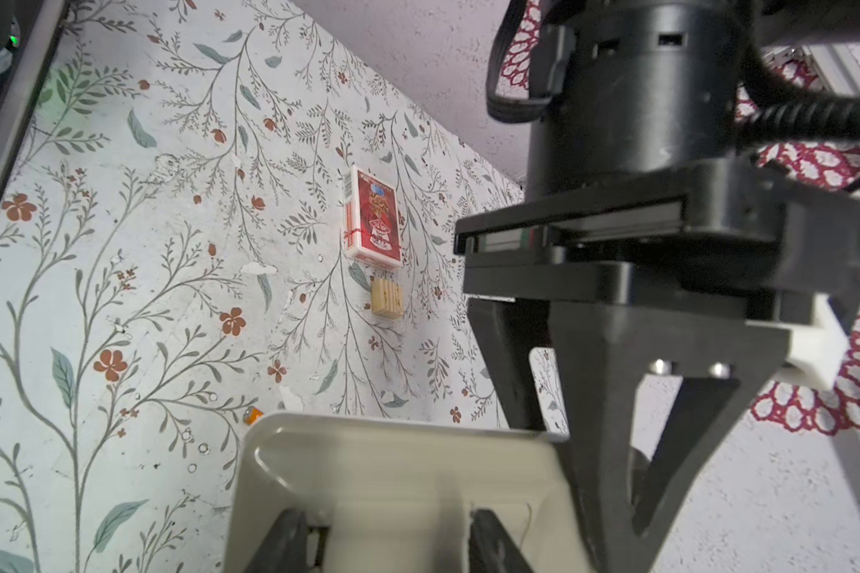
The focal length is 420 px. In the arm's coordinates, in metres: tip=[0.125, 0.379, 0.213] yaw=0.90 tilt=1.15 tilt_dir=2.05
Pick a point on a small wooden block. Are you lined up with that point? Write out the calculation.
Small wooden block: at (387, 299)
Spot straight below the gripper: (129, 544)
Error right in the picture: about 0.166 m
Error up in the picture: about 0.191 m
Picture right, in the arm's axes = (cos(yaw), sin(yaw)) = (cos(0.90), sin(0.90)) = (0.622, 0.783)
Picture up, in the arm's axes = (-sin(yaw), cos(yaw)) = (-0.783, 0.622)
Move = error right * picture right + error up * picture up = 0.166 * (0.622, 0.783) + 0.191 * (-0.783, 0.622) = (-0.046, 0.249) m
New position = tip + move = (0.125, 0.379) + (-0.046, 0.249) = (0.079, 0.628) m
Distance to move = sqrt((-0.046)^2 + 0.249^2) = 0.253 m
Lined up (within 0.02 m)? 0.253 >= 0.02, so no
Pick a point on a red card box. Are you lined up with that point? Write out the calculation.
Red card box: at (375, 217)
Spot straight below the gripper: (129, 544)
Error right in the picture: about 0.140 m
Error up in the picture: about 0.263 m
Picture right, in the arm's axes = (cos(yaw), sin(yaw)) = (cos(0.90), sin(0.90)) = (0.622, 0.783)
Picture up, in the arm's axes = (-sin(yaw), cos(yaw)) = (-0.783, 0.622)
Move = error right * picture right + error up * picture up = 0.140 * (0.622, 0.783) + 0.263 * (-0.783, 0.622) = (-0.119, 0.273) m
New position = tip + move = (0.125, 0.379) + (-0.119, 0.273) = (0.006, 0.652) m
Distance to move = sqrt((-0.119)^2 + 0.273^2) = 0.298 m
Lined up (within 0.02 m)? 0.298 >= 0.02, so no
